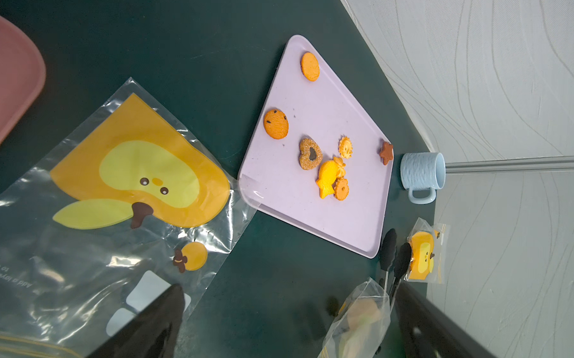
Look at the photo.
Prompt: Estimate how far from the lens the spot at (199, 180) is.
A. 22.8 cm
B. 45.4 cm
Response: A.

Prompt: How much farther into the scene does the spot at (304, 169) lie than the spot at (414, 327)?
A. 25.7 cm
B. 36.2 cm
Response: A.

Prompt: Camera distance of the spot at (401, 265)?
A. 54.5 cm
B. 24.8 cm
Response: A.

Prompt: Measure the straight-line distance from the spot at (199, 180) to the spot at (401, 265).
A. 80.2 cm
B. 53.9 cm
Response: B.

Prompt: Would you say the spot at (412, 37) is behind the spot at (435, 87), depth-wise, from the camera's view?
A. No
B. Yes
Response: A.

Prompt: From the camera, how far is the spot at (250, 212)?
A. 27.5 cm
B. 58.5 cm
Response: A.

